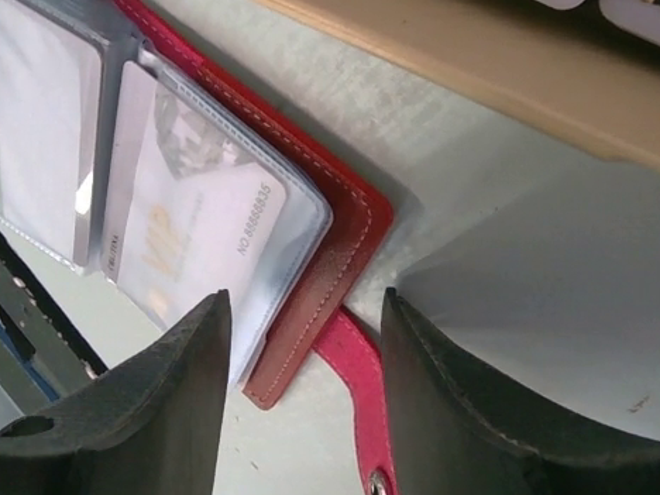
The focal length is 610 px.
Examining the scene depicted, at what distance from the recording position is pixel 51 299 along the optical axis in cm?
26.8

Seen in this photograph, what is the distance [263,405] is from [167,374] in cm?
11.6

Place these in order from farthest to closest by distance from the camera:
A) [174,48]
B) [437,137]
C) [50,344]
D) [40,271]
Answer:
[50,344]
[40,271]
[174,48]
[437,137]

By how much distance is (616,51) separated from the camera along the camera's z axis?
0.073 m

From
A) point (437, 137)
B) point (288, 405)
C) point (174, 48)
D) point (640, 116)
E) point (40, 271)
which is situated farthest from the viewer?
point (40, 271)

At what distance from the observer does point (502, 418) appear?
0.078 meters

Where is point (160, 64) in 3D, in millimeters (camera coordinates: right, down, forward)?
(-40, -44, 142)

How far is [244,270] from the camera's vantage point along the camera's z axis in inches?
6.24

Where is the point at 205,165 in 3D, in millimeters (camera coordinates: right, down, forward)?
(-31, -20, 147)

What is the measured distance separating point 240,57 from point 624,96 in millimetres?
94

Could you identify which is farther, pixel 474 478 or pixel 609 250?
pixel 609 250

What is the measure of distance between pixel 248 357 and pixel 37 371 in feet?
0.634

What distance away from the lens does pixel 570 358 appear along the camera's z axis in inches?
5.14

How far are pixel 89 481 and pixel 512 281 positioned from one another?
3.84 inches

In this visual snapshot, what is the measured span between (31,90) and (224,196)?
0.203 feet

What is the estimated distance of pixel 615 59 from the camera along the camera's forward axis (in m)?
0.072

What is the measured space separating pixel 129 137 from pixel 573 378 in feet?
0.402

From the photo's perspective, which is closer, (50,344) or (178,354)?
(178,354)

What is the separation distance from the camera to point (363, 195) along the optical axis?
0.133m

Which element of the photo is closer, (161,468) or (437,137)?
(161,468)

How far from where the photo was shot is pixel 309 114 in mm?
136

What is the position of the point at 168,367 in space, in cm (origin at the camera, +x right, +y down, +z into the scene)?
(-2.6, 1.9, 9.6)

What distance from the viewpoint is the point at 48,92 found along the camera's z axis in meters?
0.156
